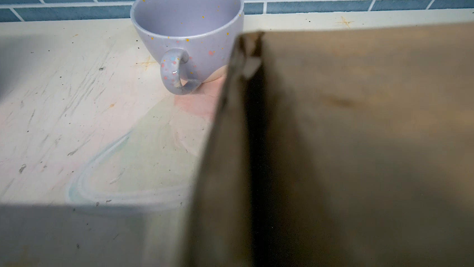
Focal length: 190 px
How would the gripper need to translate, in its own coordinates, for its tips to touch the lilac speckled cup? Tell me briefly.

Reaching the lilac speckled cup means the fingers travel 8.5cm left, 8.5cm up and 22.6cm forward.

